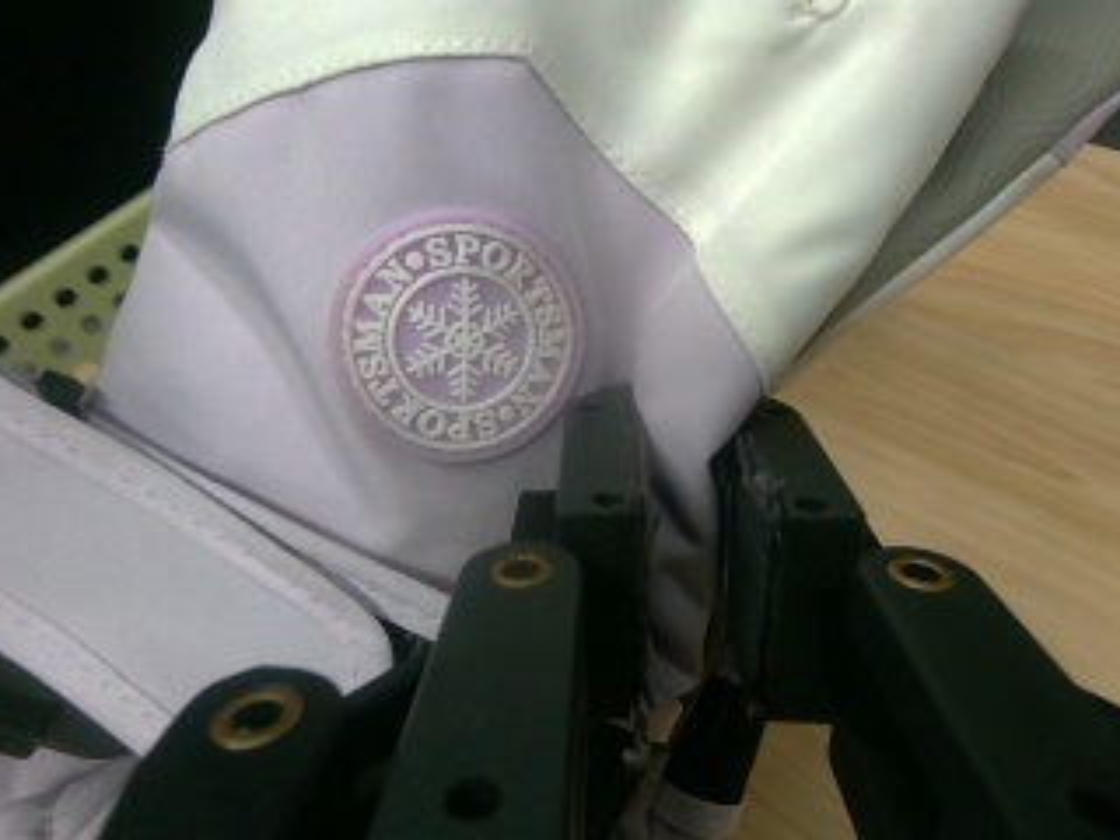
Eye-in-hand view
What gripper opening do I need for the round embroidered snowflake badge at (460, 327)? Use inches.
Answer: Roughly 1.1 in.
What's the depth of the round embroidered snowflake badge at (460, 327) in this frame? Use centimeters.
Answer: 9.2 cm, roughly.
